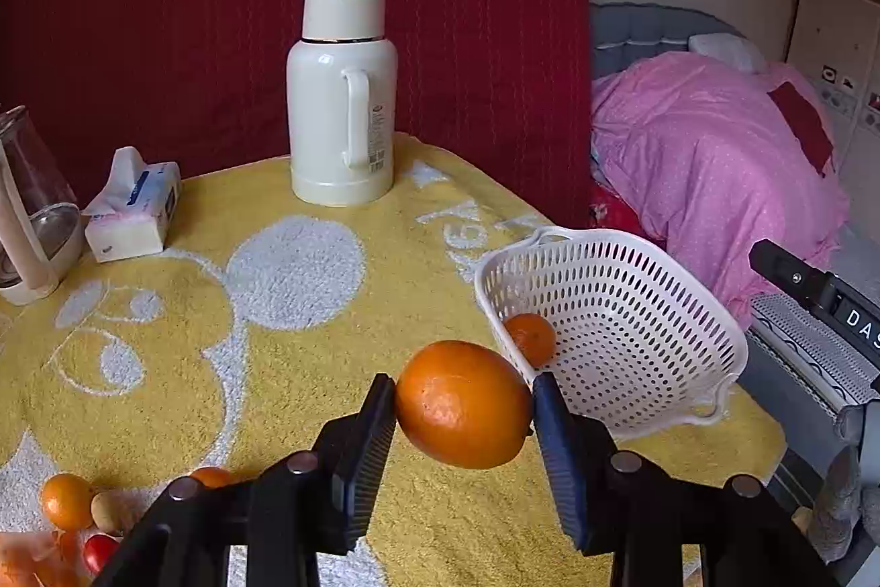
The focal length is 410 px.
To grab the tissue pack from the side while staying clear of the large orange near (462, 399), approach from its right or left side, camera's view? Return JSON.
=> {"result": "left"}
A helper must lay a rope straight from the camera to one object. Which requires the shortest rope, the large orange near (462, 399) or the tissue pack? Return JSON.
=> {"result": "the large orange"}
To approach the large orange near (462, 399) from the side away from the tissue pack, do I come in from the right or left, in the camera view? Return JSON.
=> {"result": "right"}
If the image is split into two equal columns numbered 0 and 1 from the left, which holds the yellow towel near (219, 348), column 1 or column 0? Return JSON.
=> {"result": "column 0"}
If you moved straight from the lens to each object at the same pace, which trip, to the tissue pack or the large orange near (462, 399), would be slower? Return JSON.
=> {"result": "the tissue pack"}
